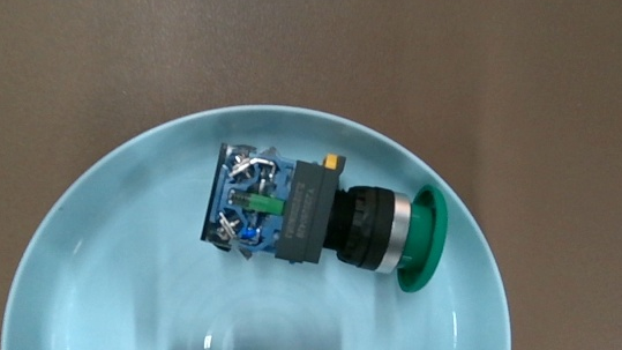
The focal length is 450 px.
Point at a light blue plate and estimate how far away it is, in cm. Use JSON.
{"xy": [127, 304], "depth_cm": 17.4}
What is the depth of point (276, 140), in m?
0.163
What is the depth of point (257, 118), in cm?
15.5
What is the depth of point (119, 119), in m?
0.170
